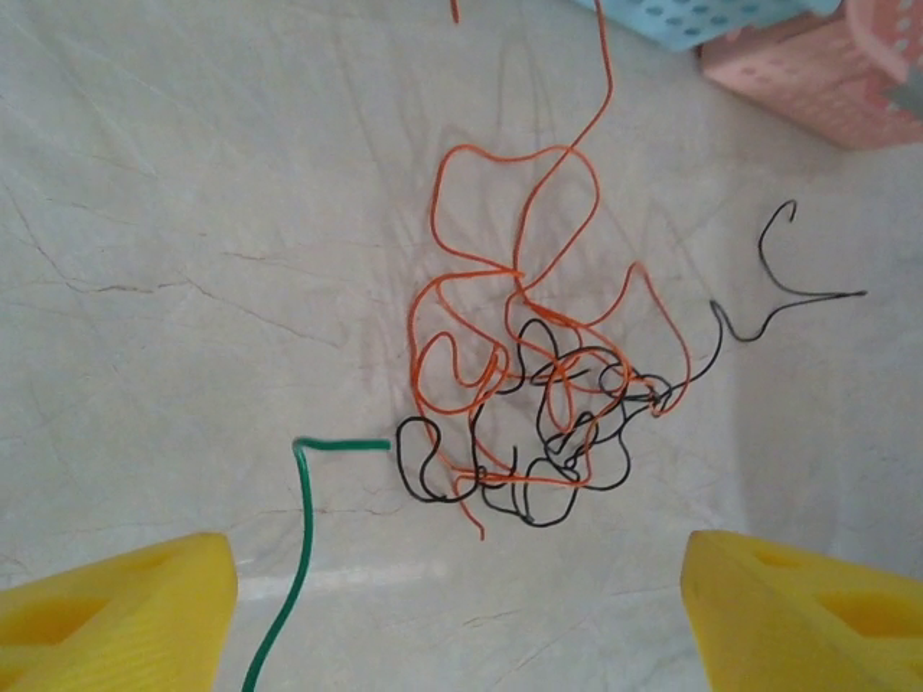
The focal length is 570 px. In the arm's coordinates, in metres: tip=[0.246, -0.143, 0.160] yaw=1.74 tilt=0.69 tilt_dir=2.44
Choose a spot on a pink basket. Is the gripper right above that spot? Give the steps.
Pink basket: pixel (841, 75)
Where the gripper would land: (252, 433)
Gap right in the image ≈ 0.286 m
Gap up in the image ≈ 0.172 m
Image right, in the arm's axes = (cos(yaw), sin(yaw)) = (cos(1.74), sin(1.74)) = (-0.168, 0.986)
Image up, in the arm's axes = (-sin(yaw), cos(yaw)) = (-0.986, -0.168)
Move = gap right · image right + gap up · image up = 0.286 · (-0.168, 0.986) + 0.172 · (-0.986, -0.168) = (-0.218, 0.253) m
New position = tip + move = (0.246, -0.143) + (-0.218, 0.253) = (0.028, 0.110) m
Length of the move = √((-0.218)² + 0.253²) = 0.334 m
Lined up (within 0.02 m)? 0.334 ≥ 0.02, so no
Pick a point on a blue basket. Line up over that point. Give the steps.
Blue basket: pixel (681, 25)
Where the gripper would land: (252, 433)
Gap right in the image ≈ 0.202 m
Gap up in the image ≈ 0.192 m
Image right, in the arm's axes = (cos(yaw), sin(yaw)) = (cos(1.74), sin(1.74)) = (-0.168, 0.986)
Image up, in the arm's axes = (-sin(yaw), cos(yaw)) = (-0.986, -0.168)
Move = gap right · image right + gap up · image up = 0.202 · (-0.168, 0.986) + 0.192 · (-0.986, -0.168) = (-0.223, 0.167) m
New position = tip + move = (0.246, -0.143) + (-0.223, 0.167) = (0.023, 0.024) m
Length of the move = √((-0.223)² + 0.167²) = 0.279 m
Lined up already (within 0.02 m)? 0.279 ≥ 0.02, so no
